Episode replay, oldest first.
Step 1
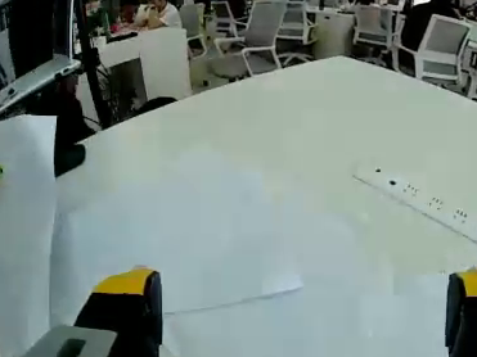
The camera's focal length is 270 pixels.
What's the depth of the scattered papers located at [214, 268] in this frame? About 27.6 cm
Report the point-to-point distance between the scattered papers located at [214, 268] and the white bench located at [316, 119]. About 36.2 cm
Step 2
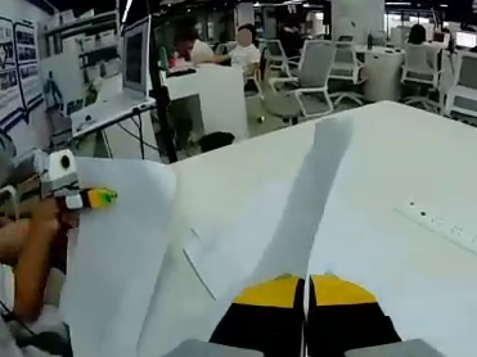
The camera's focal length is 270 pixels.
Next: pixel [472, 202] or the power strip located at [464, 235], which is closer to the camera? The power strip located at [464, 235]
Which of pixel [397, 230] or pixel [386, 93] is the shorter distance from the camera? Pixel [397, 230]
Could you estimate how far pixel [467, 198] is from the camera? About 39.0 cm
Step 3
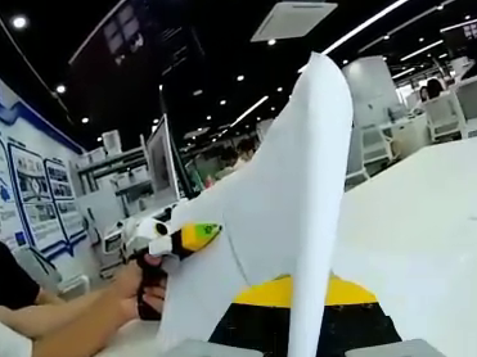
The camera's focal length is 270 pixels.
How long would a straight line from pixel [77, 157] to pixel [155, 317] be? About 526.0 cm
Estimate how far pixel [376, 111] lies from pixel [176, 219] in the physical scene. About 579.0 cm
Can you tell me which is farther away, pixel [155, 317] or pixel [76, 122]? Pixel [76, 122]
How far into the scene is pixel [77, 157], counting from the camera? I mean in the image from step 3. About 459.5 cm
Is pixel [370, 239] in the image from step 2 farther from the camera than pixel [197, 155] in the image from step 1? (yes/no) No
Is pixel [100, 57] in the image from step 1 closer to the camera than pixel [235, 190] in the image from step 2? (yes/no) No
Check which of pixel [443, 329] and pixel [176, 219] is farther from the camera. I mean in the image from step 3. Pixel [176, 219]
